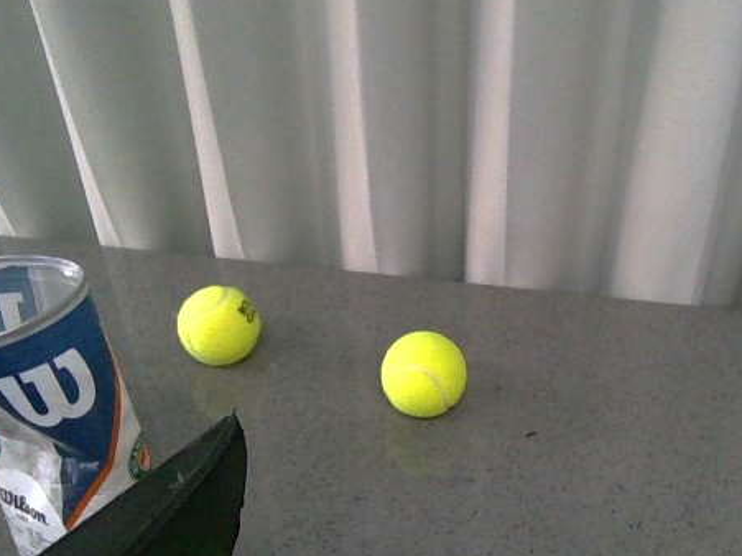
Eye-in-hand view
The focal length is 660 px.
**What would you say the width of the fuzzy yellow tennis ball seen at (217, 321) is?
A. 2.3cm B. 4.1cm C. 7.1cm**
C

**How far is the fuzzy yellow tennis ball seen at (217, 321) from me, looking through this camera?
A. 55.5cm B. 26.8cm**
A

